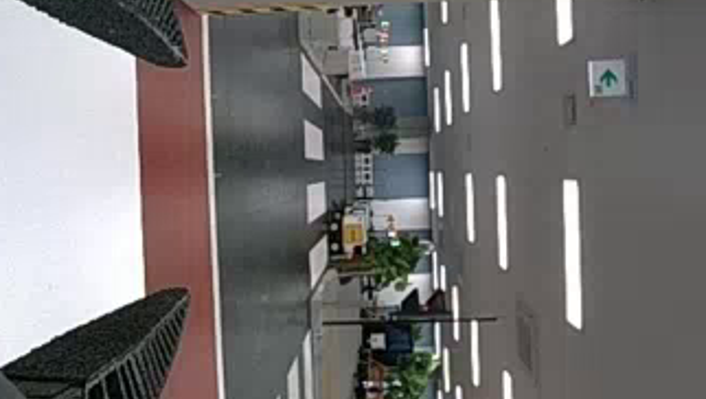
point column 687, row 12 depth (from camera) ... 230 cm
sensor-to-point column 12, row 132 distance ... 40 cm
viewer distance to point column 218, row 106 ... 331 cm
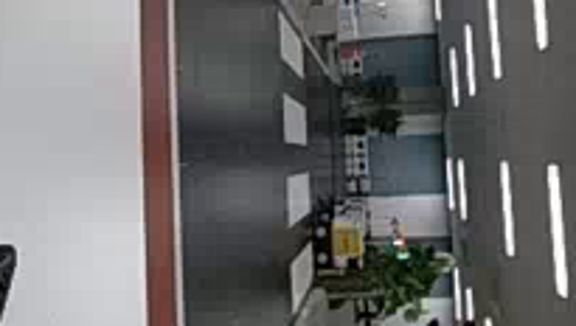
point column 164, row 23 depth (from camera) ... 307 cm
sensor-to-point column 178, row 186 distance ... 320 cm
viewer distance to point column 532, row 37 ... 675 cm
